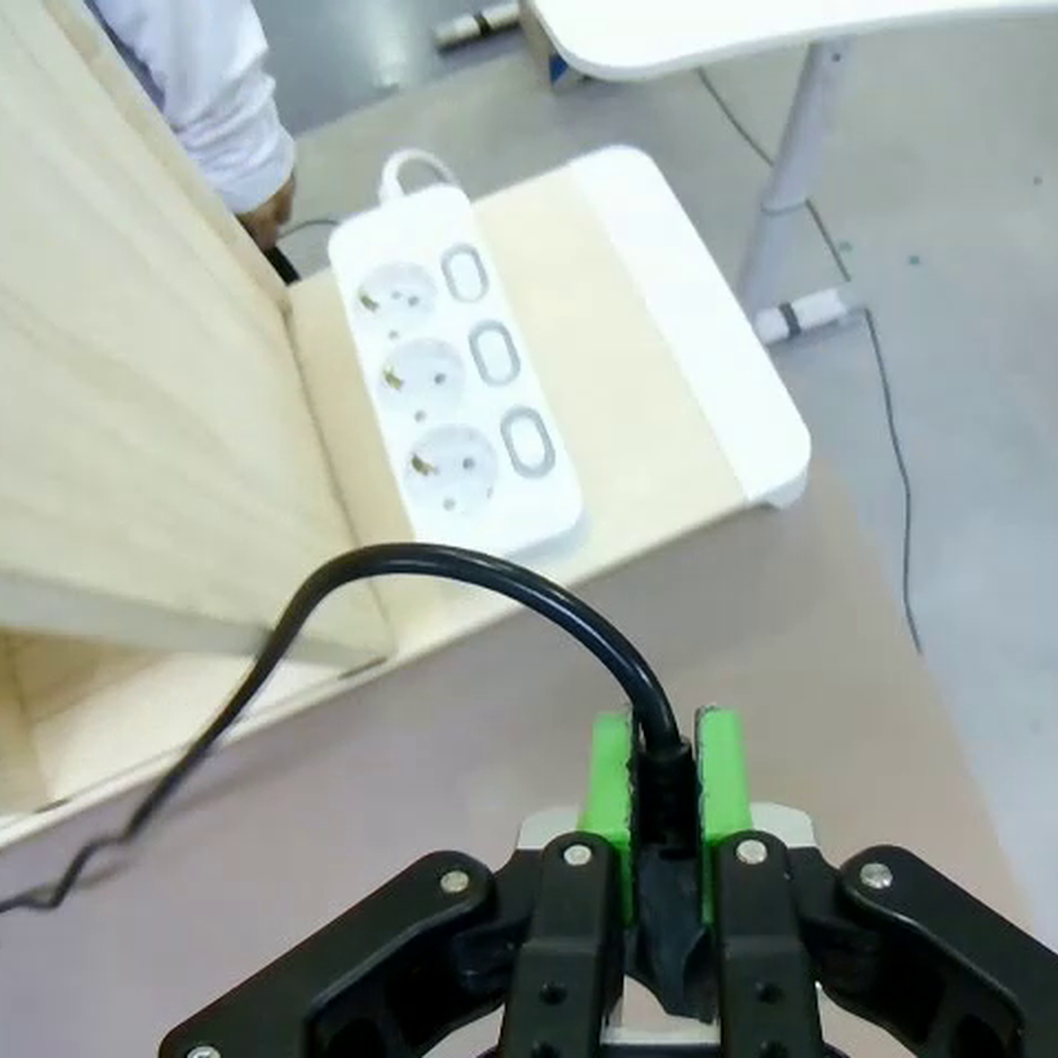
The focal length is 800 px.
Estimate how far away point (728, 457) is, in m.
0.354
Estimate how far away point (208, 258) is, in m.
0.261
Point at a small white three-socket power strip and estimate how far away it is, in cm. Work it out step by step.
Location: (459, 375)
Opposite edges: (365, 385), (522, 332)
Apparent span = sqrt((522 - 365)**2 + (385 - 332)**2) = 166 px
Physical span ~ 7.0 cm
Depth = focal length * physical span / apparent span = 800 * 7.0 / 166 = 33.7 cm
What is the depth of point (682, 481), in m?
0.351
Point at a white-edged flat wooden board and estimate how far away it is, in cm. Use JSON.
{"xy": [679, 331], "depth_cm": 36.4}
